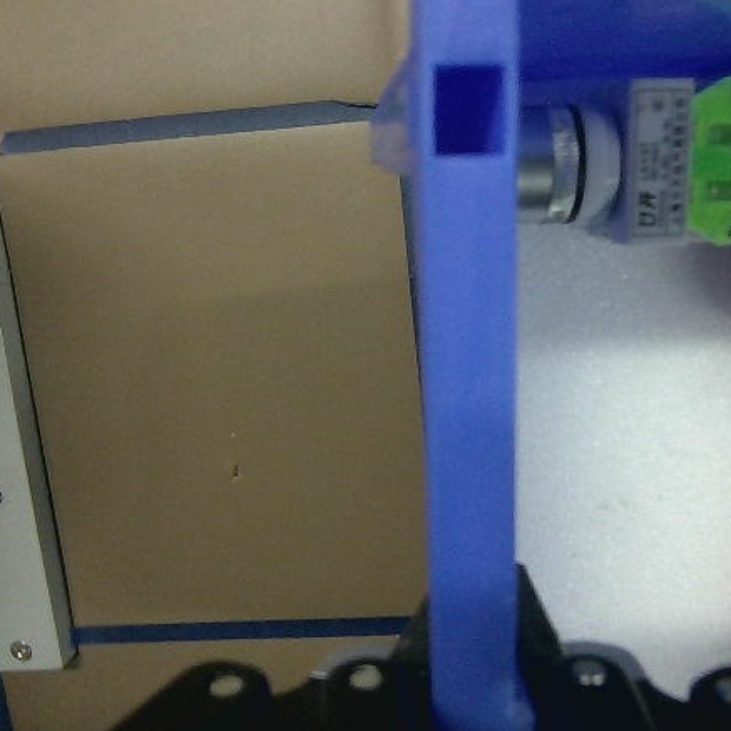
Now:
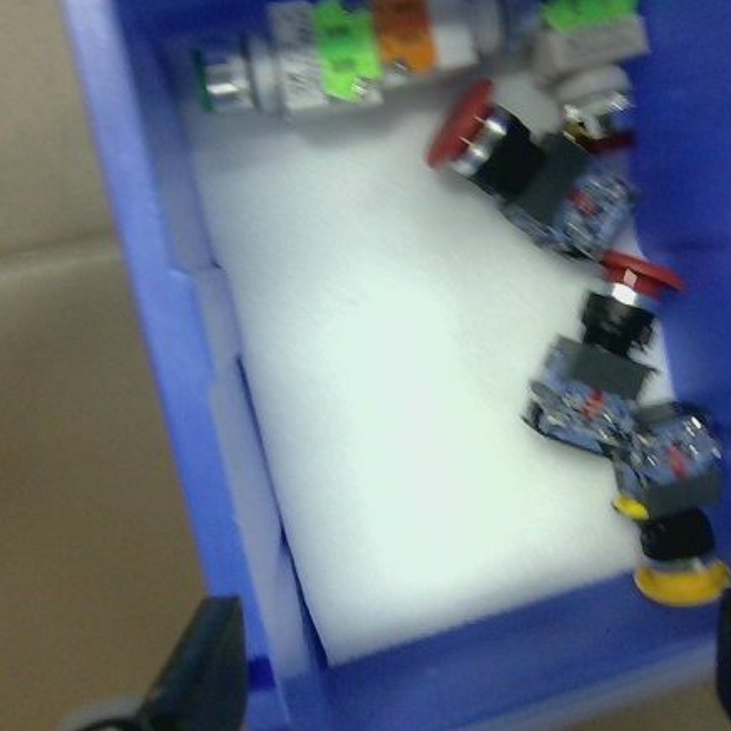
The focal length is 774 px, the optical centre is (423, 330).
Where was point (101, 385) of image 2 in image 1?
out of view
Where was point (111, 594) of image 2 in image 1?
out of view
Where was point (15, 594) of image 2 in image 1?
out of view
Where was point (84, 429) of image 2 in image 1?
out of view
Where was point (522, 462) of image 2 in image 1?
out of view
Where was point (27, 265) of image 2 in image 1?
out of view
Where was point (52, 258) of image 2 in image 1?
out of view
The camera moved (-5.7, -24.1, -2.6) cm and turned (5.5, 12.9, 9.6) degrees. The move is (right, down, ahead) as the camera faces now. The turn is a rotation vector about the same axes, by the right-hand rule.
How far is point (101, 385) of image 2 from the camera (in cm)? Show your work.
Same point in image 1: out of view, so can't triangulate
Estimated depth: about 32.3 cm
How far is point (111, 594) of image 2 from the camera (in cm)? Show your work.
Same point in image 1: out of view, so can't triangulate
Estimated depth: about 32.9 cm
